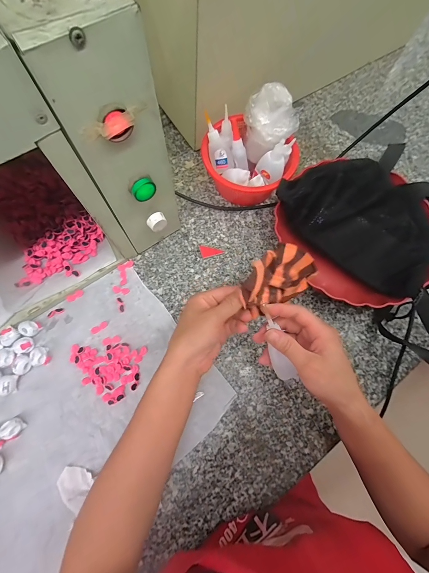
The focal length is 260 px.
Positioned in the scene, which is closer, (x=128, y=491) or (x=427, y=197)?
(x=128, y=491)

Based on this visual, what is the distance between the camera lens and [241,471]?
1.100 ft

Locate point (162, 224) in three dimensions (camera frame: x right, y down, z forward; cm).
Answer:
(-7.1, -8.5, 35.7)

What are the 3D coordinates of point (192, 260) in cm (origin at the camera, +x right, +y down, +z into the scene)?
(-3.6, -4.3, 42.5)

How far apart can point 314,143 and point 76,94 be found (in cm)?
45.8

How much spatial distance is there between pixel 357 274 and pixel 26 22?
432mm

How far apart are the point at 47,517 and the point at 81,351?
0.645 ft

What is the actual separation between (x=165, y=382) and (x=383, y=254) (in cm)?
34.1

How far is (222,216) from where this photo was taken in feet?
1.484

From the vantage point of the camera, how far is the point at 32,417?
34.8 cm

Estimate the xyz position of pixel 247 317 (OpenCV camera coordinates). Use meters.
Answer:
(0.040, 0.036, 0.307)

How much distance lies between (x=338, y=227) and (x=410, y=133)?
33.0cm

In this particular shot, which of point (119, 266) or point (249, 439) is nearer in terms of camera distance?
point (249, 439)

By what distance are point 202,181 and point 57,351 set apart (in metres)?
0.364

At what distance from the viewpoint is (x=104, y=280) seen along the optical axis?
1.349 ft

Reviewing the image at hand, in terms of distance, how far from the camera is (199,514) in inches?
12.60

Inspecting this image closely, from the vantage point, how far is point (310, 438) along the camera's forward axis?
1.146 feet

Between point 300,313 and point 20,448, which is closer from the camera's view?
point 300,313

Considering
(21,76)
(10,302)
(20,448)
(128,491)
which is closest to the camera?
(21,76)

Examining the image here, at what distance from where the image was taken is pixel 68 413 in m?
0.350

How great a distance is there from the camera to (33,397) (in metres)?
0.352

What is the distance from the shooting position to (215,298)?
0.303m

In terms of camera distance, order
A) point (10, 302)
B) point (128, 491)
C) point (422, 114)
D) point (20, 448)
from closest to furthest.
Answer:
point (128, 491) → point (20, 448) → point (10, 302) → point (422, 114)
